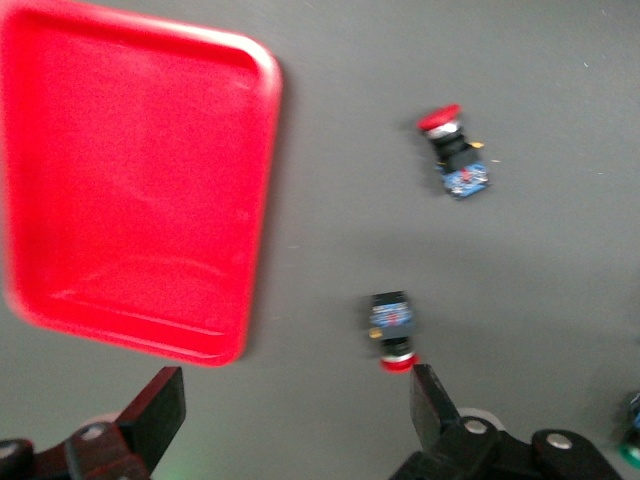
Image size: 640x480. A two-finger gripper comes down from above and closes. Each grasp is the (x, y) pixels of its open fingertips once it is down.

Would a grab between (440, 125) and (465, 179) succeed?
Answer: No

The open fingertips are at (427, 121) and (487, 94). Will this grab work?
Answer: No

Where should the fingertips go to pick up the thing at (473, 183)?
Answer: [[425, 166], [482, 139]]

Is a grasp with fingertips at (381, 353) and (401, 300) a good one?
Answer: No

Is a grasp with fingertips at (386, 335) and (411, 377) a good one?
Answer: No

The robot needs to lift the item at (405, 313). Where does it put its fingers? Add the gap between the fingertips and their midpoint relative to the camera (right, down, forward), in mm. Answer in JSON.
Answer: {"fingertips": [[362, 329], [420, 325]], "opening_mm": 61, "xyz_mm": [72, 88, 411]}

